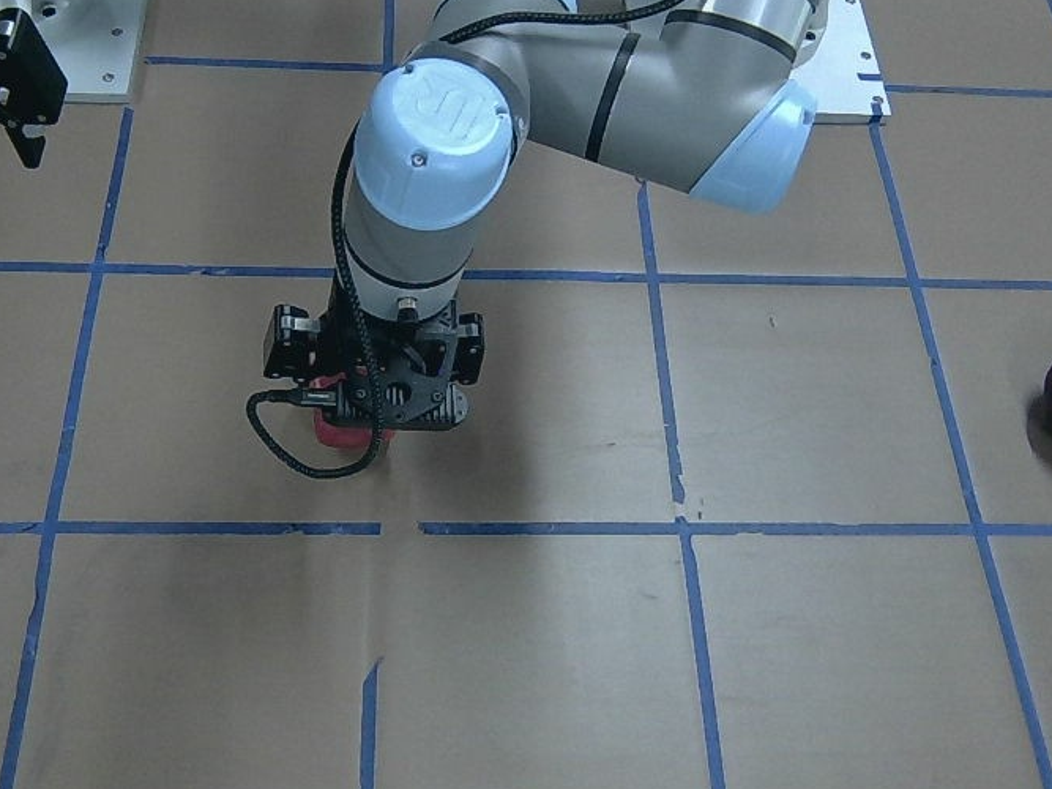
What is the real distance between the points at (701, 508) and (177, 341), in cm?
45.5
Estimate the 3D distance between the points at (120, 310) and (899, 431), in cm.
66.5
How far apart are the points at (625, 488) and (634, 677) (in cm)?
14.9
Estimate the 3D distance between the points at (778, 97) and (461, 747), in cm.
48.4
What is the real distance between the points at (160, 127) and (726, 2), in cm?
62.5
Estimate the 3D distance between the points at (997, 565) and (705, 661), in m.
0.252
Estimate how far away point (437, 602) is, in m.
0.827
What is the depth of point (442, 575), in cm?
83.5
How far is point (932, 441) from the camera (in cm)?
91.1
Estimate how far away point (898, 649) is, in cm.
82.7
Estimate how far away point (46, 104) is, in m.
0.578
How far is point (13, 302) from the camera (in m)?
0.940
